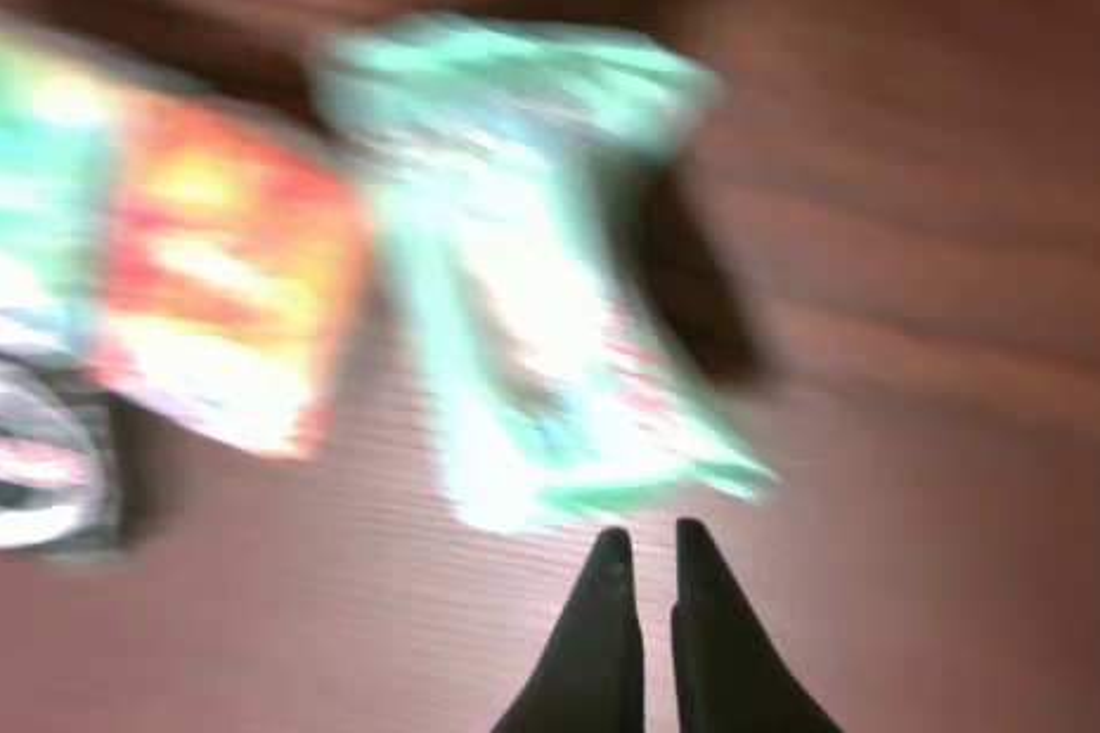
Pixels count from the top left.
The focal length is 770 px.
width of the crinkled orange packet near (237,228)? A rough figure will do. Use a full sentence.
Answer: The true width of the crinkled orange packet near (237,228) is 6 cm.
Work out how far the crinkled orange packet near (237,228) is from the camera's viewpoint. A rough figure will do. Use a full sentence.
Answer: The z-distance from the camera to the crinkled orange packet near (237,228) is 17 cm.
